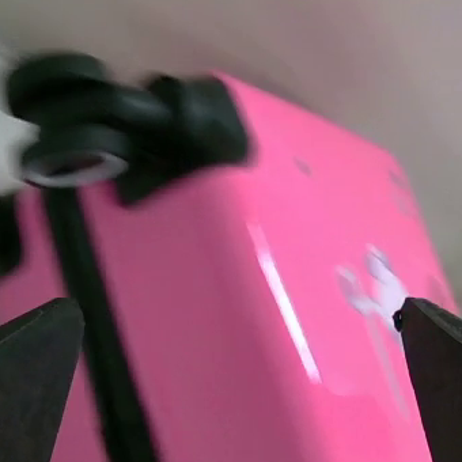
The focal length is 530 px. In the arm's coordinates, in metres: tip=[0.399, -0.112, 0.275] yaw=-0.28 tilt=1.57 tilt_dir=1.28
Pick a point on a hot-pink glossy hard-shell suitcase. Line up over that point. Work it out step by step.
Hot-pink glossy hard-shell suitcase: pixel (272, 366)
Spot straight below the gripper: (122, 358)
Error right in the image ≈ 0.092 m
Error up in the image ≈ 0.036 m
Image right, in the arm's axes = (cos(yaw), sin(yaw)) = (cos(-0.28), sin(-0.28)) = (0.961, -0.276)
Image up, in the arm's axes = (-sin(yaw), cos(yaw)) = (0.276, 0.961)
Move = error right · image right + error up · image up = 0.092 · (0.961, -0.276) + 0.036 · (0.276, 0.961) = (0.098, 0.009) m
New position = tip + move = (0.399, -0.112) + (0.098, 0.009) = (0.497, -0.103) m
Length of the move = √(0.098² + 0.009²) = 0.098 m
Lined up before the move (within 0.02 m)? 0.098 ≥ 0.02, so no
